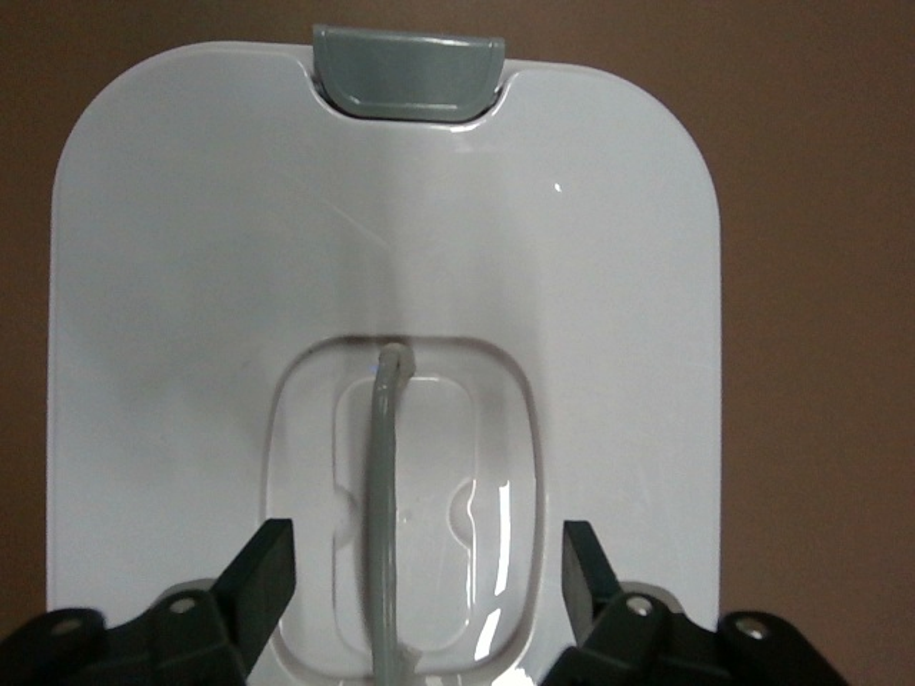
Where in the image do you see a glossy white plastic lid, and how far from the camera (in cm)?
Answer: (202, 285), 18.1 centimetres
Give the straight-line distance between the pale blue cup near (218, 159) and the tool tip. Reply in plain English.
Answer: I don't see a pale blue cup.
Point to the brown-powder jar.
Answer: No brown-powder jar in view, so I can't say.
